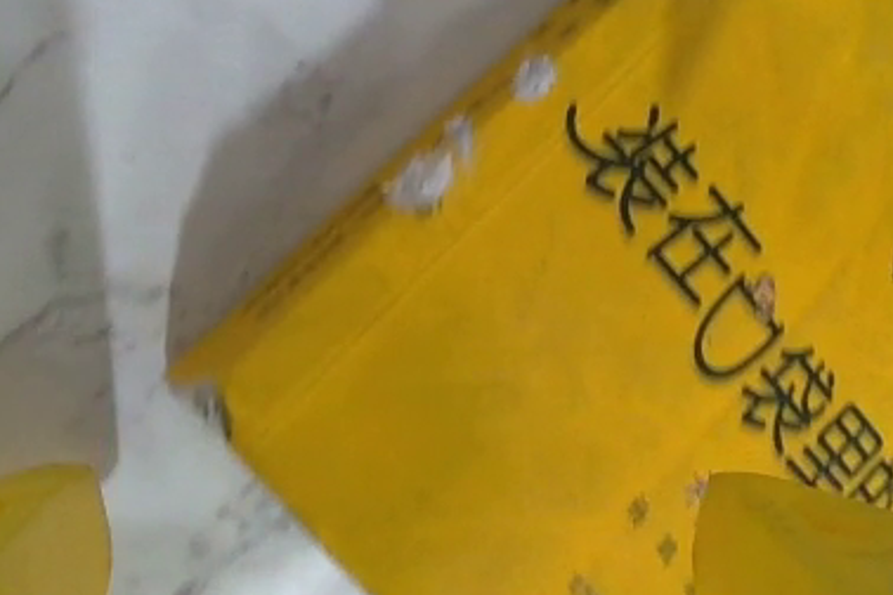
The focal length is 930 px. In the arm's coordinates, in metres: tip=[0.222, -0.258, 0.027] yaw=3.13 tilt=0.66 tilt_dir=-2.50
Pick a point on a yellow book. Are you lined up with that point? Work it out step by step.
Yellow book: at (657, 258)
Where the gripper would land if lowered vertically: (374, 496)
Error right in the picture ~ 0.038 m
Error up in the picture ~ 0.023 m
Picture right, in the arm's axes = (cos(yaw), sin(yaw)) = (cos(3.13), sin(3.13)) = (-1.000, 0.012)
Picture up, in the arm's axes = (-sin(yaw), cos(yaw)) = (-0.012, -1.000)
Move = error right * picture right + error up * picture up = 0.038 * (-1.000, 0.012) + 0.023 * (-0.012, -1.000) = (-0.038, -0.023) m
New position = tip + move = (0.222, -0.258) + (-0.038, -0.023) = (0.184, -0.281) m
Distance to move = sqrt((-0.038)**2 + (-0.023)**2) = 0.044 m
Lined up (within 0.02 m)? 0.044 >= 0.02, so no
